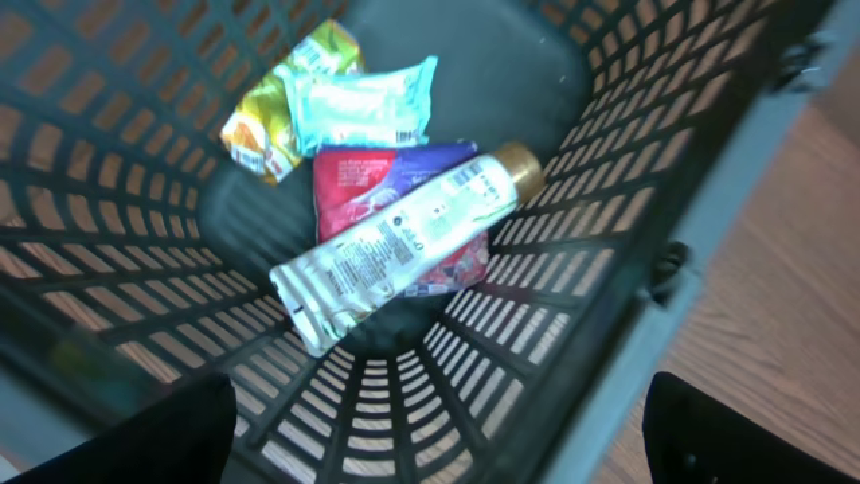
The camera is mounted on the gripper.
### If a sheet slid horizontally across the camera's lens and covered the gold cap at pixel (515, 155) before the white bottle at pixel (344, 277), which side did it come in from, right or left? Answer in JSON.
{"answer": "right"}

### Suppose the robot spins its wrist half a turn around the camera's viewing axis. Would the gold cap at pixel (515, 155) then appear left or right of the green packet at pixel (258, 136)? Answer in JSON.
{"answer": "left"}

### Would rotating the camera to the left push the green packet at pixel (258, 136) further from the centre of view? Answer in JSON.
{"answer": "no"}

### To approach the white bottle at pixel (344, 277) from its side facing toward the gripper, should you come in from the right or left, in the camera's view? Answer in JSON.
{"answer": "right"}

